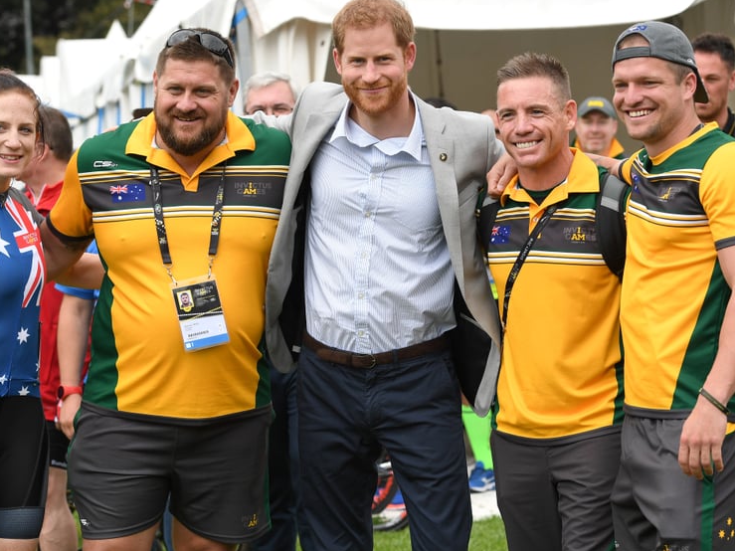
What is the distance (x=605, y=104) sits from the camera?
774cm

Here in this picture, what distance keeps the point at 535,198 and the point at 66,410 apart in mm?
2167

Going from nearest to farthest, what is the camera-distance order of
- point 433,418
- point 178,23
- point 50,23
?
point 433,418, point 178,23, point 50,23

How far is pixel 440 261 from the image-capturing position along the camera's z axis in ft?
13.1

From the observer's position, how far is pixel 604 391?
3.67 metres

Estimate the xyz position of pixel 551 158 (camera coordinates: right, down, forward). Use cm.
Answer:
(58, -37, 375)

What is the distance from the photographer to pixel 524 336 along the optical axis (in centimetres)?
373

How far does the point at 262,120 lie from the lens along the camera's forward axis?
433 cm

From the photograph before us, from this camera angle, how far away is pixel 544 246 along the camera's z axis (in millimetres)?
3697

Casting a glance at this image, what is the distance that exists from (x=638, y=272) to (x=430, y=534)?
1.15 metres

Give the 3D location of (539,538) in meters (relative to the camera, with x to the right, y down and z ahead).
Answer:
(0.54, 0.83, 3.78)

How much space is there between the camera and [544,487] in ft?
12.2

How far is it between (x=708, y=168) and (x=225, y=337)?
156 cm

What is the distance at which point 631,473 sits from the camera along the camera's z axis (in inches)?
137

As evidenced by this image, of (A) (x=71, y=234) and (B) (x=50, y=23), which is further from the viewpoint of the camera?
(B) (x=50, y=23)

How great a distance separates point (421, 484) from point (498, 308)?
64 centimetres

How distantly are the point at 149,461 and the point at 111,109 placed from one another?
9575mm

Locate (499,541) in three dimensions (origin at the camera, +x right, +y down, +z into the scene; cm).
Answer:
(73, 148, 664)

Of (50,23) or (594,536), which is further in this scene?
(50,23)

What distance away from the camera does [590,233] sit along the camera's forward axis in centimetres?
367

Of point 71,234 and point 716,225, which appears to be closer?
point 716,225

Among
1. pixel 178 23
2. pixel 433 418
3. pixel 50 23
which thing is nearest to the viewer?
pixel 433 418

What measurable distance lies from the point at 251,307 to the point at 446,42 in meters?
9.00
